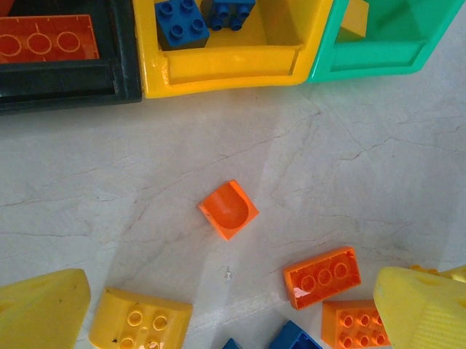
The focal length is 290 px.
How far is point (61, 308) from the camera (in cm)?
8.0
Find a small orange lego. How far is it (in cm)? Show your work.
Pixel: (228, 209)
Edges: (214, 191), (243, 227)
Size in the image = √((243 − 214)² + (227 − 191)²) = 46 px
Real size ≈ 3.4 cm
Depth = focal length × real size / size in the image = 290 × 3.4 / 46 = 21.4 cm
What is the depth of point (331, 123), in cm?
25.8
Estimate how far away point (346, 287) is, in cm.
23.5
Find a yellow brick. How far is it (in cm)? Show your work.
Pixel: (142, 320)
Edges: (94, 315), (185, 335)
Size in the image = √((185 − 94)² + (335 − 315)²) = 93 px
Real size ≈ 6.2 cm
Depth = focal length × real size / size in the image = 290 × 6.2 / 93 = 19.3 cm
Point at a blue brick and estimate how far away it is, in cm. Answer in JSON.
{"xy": [291, 338], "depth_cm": 21.2}
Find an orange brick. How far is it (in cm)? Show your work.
Pixel: (322, 276)
Edges: (315, 257), (329, 296)
Size in the image = √((329 − 315)² + (296 − 257)²) = 41 px
Real size ≈ 3.4 cm
Depth = focal length × real size / size in the image = 290 × 3.4 / 41 = 24.0 cm
